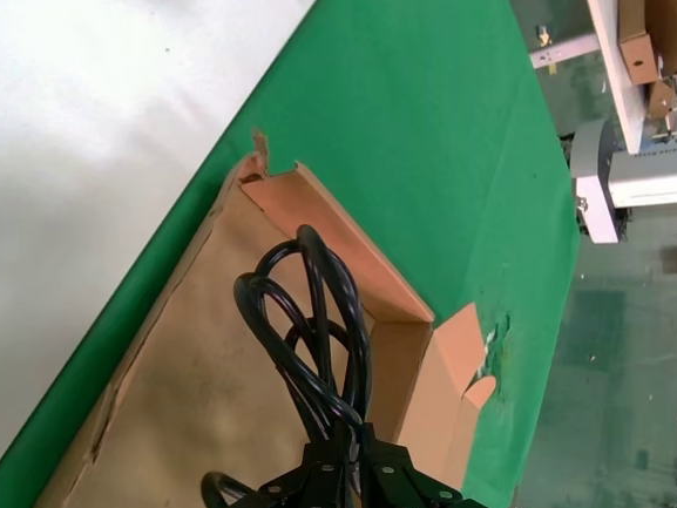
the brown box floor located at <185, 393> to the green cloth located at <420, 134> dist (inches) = 13
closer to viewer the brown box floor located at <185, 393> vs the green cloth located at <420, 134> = brown box floor
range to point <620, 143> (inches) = 109
